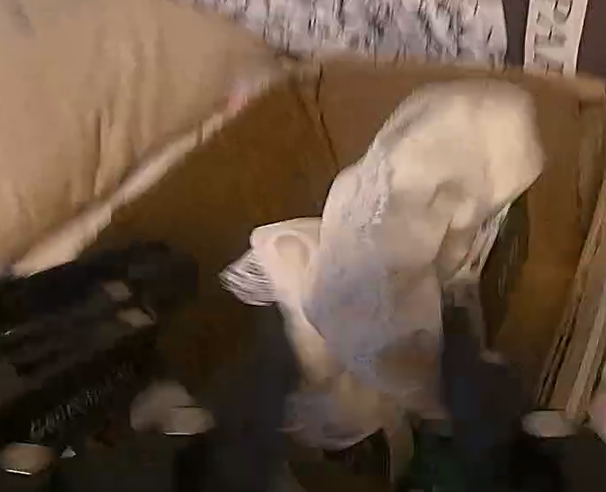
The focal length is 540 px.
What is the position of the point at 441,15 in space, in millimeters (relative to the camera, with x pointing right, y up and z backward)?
(133, 225, -486)

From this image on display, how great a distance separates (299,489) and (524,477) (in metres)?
0.222

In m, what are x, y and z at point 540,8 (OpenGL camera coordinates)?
(0.208, 0.208, -0.413)

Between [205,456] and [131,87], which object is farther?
[131,87]

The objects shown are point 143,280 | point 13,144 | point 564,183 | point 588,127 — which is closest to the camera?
point 143,280

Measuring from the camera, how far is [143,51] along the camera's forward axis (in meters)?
0.613

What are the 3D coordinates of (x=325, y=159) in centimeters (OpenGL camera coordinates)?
(1.6, 6.1, -38.2)

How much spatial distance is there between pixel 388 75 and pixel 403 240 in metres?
0.222

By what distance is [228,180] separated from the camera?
0.326m

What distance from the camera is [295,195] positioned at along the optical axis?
371mm

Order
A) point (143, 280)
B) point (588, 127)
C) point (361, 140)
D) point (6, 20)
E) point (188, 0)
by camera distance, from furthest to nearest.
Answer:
point (6, 20) > point (188, 0) > point (361, 140) > point (588, 127) > point (143, 280)

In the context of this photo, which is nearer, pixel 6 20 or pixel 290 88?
pixel 290 88

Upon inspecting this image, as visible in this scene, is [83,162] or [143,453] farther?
[83,162]

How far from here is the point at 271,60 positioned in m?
0.668

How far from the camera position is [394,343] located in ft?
0.398

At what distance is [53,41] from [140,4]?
0.427 ft

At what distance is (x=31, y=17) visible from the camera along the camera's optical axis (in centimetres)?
95.5

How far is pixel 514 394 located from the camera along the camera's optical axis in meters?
0.093

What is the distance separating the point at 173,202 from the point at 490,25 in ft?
1.139

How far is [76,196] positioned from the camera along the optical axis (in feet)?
1.798

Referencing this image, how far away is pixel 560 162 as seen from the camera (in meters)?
0.276

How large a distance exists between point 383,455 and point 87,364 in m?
0.193

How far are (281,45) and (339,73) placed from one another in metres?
0.338
